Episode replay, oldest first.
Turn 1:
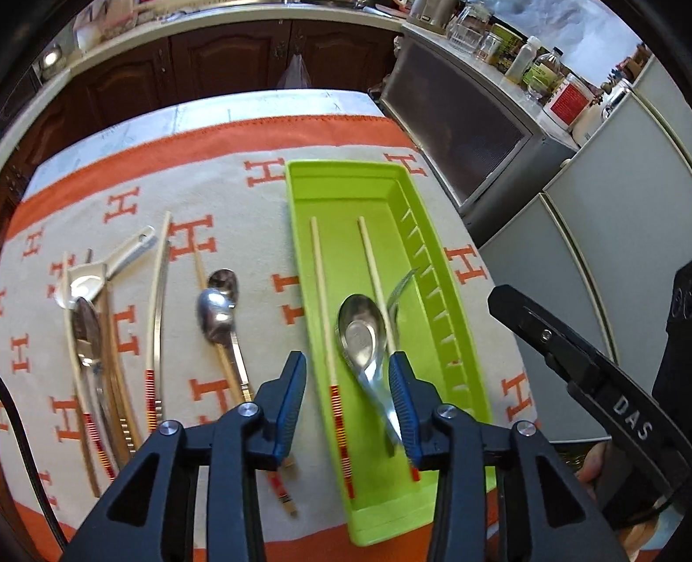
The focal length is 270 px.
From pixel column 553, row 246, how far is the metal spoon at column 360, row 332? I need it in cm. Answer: 48.5 cm
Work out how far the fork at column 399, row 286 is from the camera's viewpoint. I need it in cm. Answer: 23.5 cm
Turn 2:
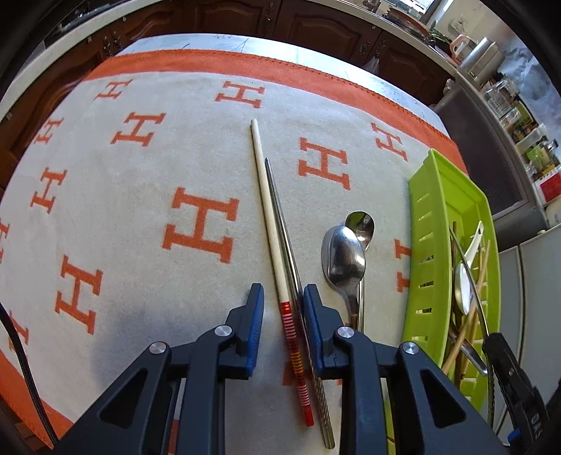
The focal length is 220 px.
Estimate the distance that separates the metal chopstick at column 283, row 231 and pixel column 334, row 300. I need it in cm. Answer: 5.8 cm
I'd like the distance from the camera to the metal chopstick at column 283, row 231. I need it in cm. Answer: 14.5 cm
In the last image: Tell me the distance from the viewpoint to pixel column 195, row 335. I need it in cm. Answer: 11.2 cm
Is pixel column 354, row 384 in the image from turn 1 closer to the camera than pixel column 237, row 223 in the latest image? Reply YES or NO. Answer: NO
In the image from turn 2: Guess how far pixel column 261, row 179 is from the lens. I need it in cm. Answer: 15.5 cm
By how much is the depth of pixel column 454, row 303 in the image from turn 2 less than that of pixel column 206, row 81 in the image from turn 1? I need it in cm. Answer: 45.6 cm
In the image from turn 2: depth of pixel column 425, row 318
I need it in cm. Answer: 12.4 cm
